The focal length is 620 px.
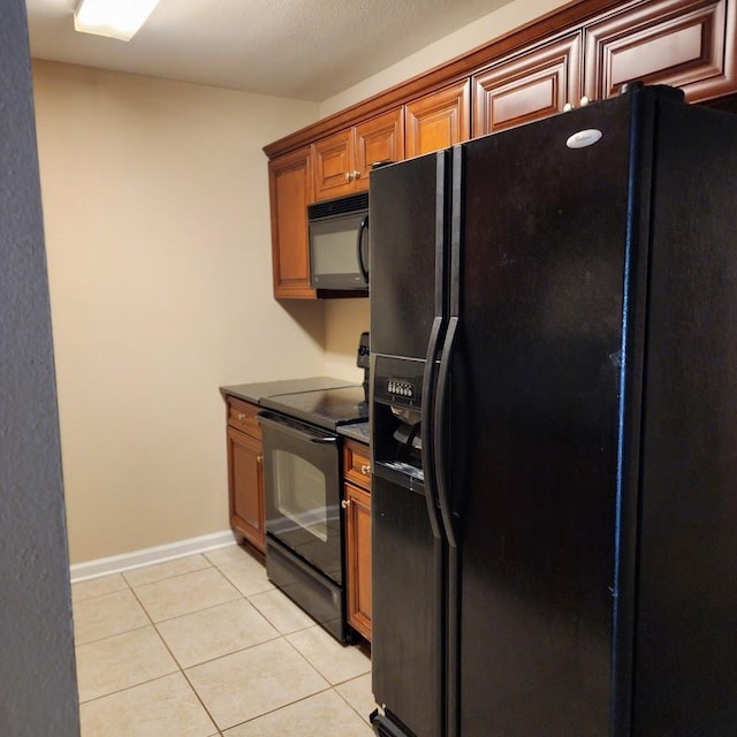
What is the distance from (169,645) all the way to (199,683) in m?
0.32

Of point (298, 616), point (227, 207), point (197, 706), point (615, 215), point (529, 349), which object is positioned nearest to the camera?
point (615, 215)

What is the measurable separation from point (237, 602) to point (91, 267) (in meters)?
1.76

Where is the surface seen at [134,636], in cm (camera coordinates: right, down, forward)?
(-99, 113, 260)

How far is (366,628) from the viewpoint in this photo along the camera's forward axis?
2.36 m

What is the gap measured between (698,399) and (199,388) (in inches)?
104

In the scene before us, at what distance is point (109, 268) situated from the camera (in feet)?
10.1

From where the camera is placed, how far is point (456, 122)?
214 centimetres

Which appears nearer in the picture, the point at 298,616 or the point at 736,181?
the point at 736,181

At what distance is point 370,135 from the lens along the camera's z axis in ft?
8.46

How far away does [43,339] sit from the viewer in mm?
535

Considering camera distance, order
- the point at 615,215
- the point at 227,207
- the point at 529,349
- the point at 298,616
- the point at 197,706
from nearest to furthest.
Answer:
the point at 615,215 → the point at 529,349 → the point at 197,706 → the point at 298,616 → the point at 227,207

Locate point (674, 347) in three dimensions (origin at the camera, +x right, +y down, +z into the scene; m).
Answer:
(0.61, -0.04, 1.23)

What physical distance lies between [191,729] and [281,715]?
0.29 metres

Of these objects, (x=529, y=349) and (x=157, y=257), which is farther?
(x=157, y=257)

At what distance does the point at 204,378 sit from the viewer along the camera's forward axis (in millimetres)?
3385

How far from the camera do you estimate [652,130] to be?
3.74 ft

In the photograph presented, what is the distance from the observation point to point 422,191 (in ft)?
5.25

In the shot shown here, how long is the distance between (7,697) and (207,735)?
172cm

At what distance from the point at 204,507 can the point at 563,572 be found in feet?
8.32

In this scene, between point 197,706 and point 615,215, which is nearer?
point 615,215

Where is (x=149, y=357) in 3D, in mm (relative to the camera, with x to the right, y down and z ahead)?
(-1143, -57, 3213)

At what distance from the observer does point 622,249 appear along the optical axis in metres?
1.14
